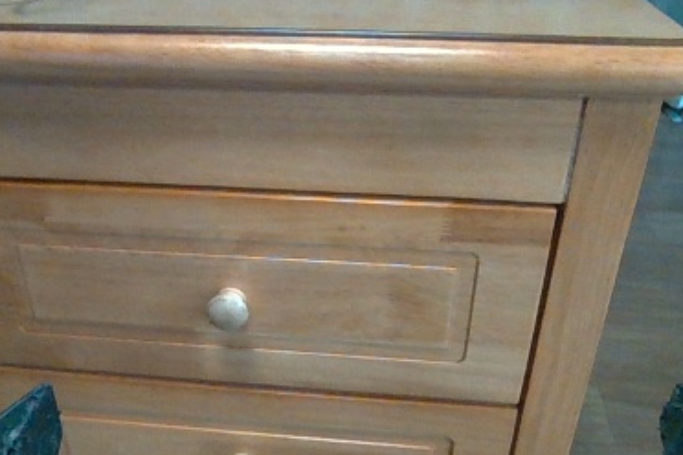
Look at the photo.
[request] For the round knob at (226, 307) to come early in a sideways sweep across the picture, which side should the sweep start on, right or left?
[reply] left
[request] If a tool sits on the right side of the round knob in the camera's view and pushes it sideways, will the round knob move away from the gripper?
[reply] yes
